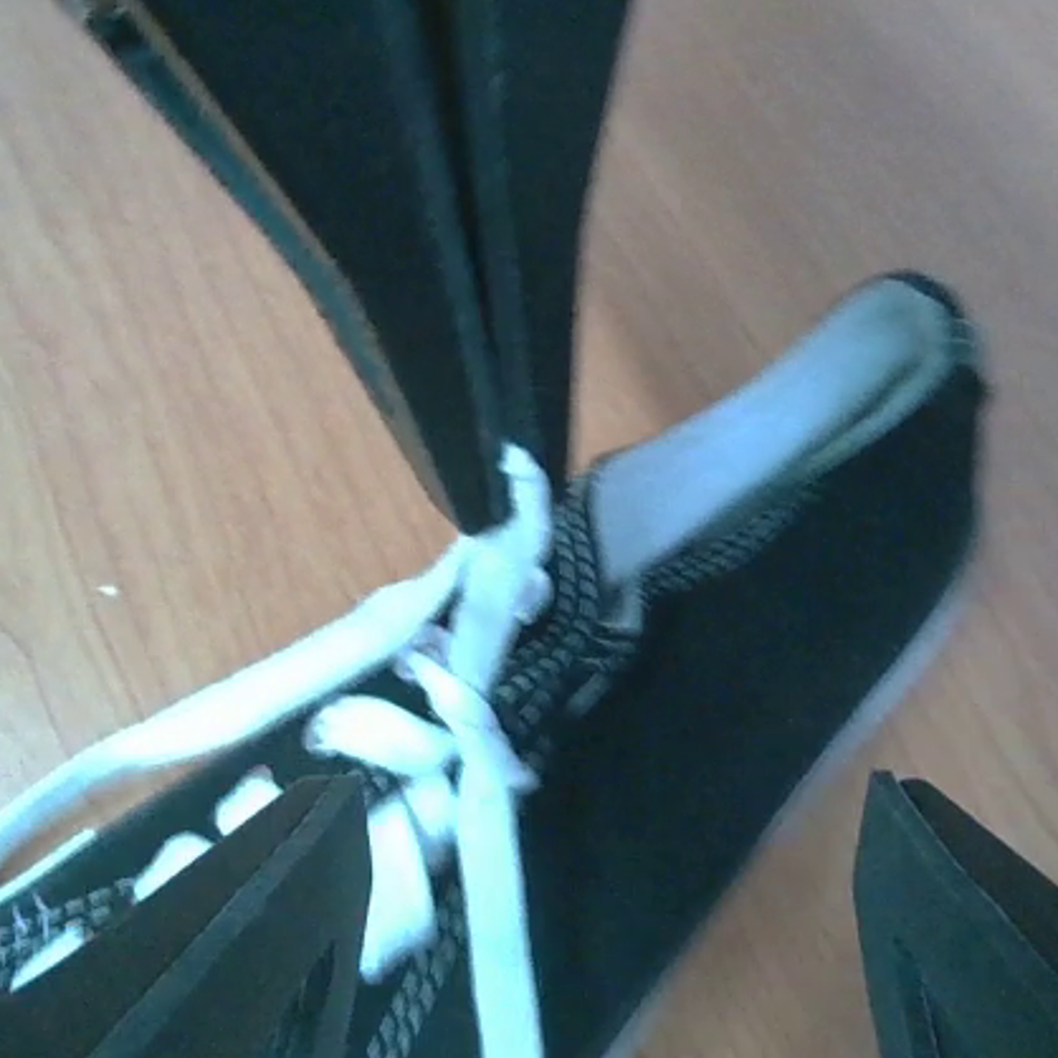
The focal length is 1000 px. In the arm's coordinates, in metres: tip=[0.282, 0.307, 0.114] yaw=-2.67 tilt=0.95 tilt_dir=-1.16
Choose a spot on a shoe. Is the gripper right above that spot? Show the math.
Shoe: at (580, 715)
Going straight down, the gripper lands at: (573, 902)
Error right in the picture ≈ -0.001 m
Error up in the picture ≈ 0.027 m
Picture right, in the arm's axes = (cos(yaw), sin(yaw)) = (cos(-2.67), sin(-2.67)) = (-0.891, -0.454)
Picture up, in the arm's axes = (-sin(yaw), cos(yaw)) = (0.454, -0.891)
Move = error right × picture right + error up × picture up = -0.001 × (-0.891, -0.454) + 0.027 × (0.454, -0.891) = (0.013, -0.024) m
Target = tip + move = (0.282, 0.307) + (0.013, -0.024) = (0.295, 0.283) m
Distance to move = √(0.013² + (-0.024)²) = 0.027 m
Lined up (within 0.02 m)? 0.027 ≥ 0.02, so no
